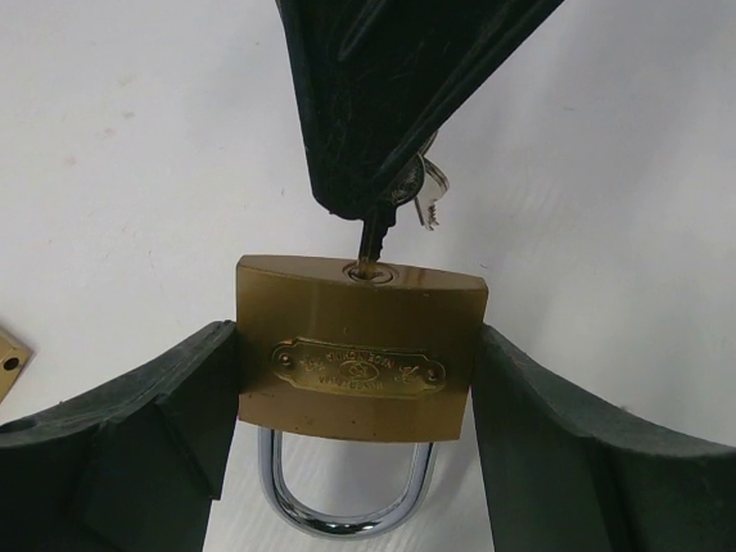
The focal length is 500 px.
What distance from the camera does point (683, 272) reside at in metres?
0.207

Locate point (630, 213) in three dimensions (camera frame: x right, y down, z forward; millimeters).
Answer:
(117, -28, 222)

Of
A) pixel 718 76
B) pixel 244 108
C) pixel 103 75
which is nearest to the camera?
pixel 718 76

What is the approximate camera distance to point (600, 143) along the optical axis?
23.8 cm

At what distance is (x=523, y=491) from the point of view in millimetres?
92

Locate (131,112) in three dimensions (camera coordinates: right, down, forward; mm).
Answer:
(-152, -105, 322)

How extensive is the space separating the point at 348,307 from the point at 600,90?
7.76 inches

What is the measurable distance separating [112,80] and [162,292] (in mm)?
172

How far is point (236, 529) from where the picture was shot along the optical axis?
210 millimetres

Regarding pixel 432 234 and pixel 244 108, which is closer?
pixel 432 234

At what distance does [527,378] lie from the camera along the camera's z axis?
0.099m

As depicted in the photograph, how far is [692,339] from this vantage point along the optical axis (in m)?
0.197

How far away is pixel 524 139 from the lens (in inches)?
9.77

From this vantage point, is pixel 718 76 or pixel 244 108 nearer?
pixel 718 76

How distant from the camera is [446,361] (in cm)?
13.8

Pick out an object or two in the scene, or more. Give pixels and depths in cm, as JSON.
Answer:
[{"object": "steel shackle", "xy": [342, 496], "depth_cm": 20.6}, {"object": "key", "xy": [374, 236], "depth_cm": 13.5}, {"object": "padlock", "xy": [360, 357], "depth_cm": 13.5}]

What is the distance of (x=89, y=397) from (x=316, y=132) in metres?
0.068

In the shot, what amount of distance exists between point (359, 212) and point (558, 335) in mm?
128
